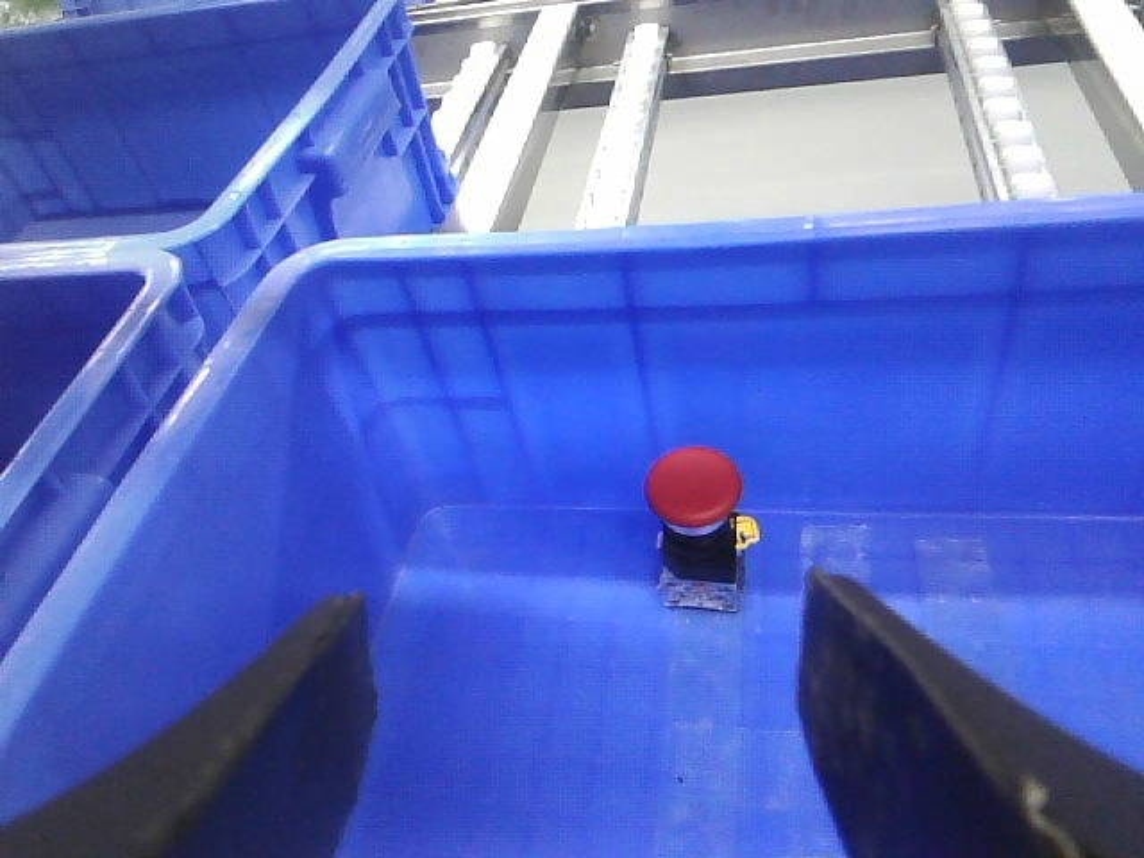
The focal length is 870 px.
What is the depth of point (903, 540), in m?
0.39
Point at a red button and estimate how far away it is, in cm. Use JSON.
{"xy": [692, 487], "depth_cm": 33.7}
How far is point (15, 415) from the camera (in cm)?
45.9
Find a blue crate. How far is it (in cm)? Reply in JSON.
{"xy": [426, 424], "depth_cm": 40.5}
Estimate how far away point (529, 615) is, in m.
0.40
